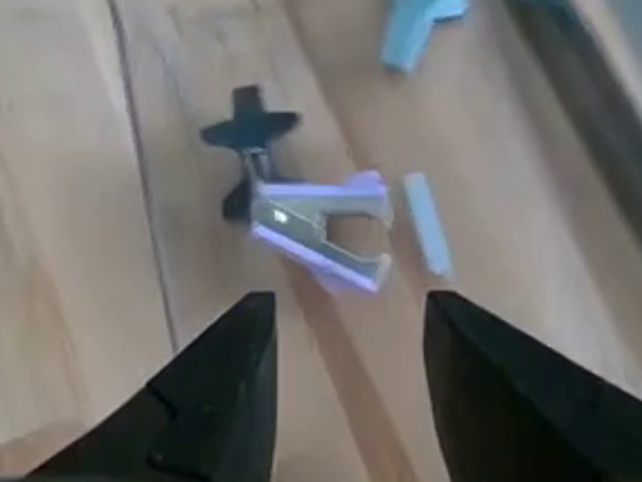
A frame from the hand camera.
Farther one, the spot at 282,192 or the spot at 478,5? the spot at 478,5
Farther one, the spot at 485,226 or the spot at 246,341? the spot at 485,226
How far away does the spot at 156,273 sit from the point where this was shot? about 301 mm
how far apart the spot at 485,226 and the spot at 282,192 about 89 mm
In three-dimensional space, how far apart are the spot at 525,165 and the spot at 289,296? about 116 mm
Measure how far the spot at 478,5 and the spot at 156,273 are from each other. about 190 mm
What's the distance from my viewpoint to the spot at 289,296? about 300 mm
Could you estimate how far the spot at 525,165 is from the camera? about 317 mm
